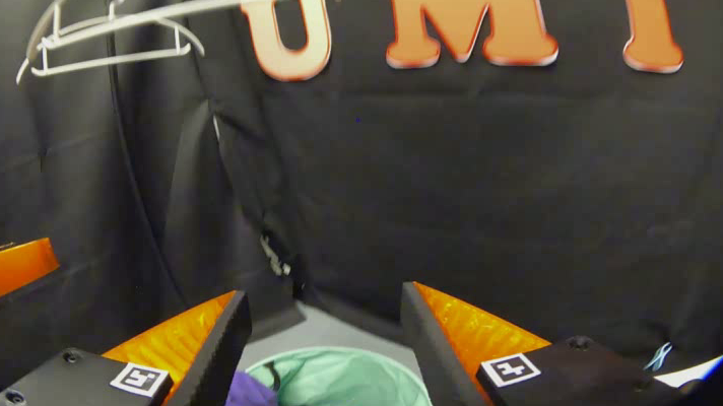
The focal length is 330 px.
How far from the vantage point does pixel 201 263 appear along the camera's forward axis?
1.113 m

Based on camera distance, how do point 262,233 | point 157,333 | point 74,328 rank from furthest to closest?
point 262,233 > point 74,328 > point 157,333

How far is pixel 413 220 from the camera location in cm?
90.6

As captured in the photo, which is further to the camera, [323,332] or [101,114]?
[323,332]

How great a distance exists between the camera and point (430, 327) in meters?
0.122

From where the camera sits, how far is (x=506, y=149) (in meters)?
0.716

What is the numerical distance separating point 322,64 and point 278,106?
0.748ft

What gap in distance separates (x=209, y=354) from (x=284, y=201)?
1067mm

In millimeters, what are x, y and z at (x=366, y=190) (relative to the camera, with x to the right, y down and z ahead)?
(14, -41, 941)

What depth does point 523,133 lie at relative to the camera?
2.237 feet

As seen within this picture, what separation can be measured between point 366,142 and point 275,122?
0.334m

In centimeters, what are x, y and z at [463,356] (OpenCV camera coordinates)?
(3.7, 6.1, 9.8)

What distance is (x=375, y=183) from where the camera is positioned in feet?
3.004

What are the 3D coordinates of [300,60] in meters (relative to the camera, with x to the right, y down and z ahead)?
(-0.171, -0.466, 0.847)

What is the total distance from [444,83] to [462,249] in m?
0.495

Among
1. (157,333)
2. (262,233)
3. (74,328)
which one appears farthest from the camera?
(262,233)

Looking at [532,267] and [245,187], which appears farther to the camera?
[245,187]

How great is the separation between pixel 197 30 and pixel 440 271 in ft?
4.226

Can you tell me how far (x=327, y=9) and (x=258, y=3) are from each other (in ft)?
0.914

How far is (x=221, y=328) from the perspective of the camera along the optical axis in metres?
0.114

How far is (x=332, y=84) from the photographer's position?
840 millimetres

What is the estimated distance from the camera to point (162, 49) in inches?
36.44

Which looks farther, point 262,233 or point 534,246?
point 262,233
